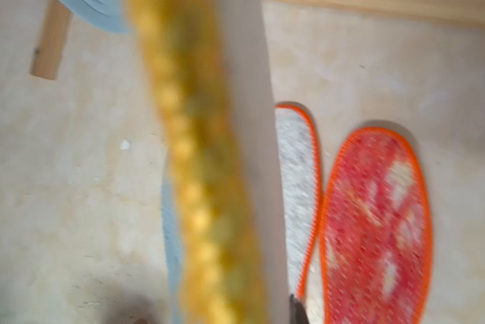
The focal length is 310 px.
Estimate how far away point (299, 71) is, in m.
0.255
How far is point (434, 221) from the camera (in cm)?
20.7
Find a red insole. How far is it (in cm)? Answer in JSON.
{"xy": [375, 233], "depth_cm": 21.7}
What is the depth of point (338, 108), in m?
0.240
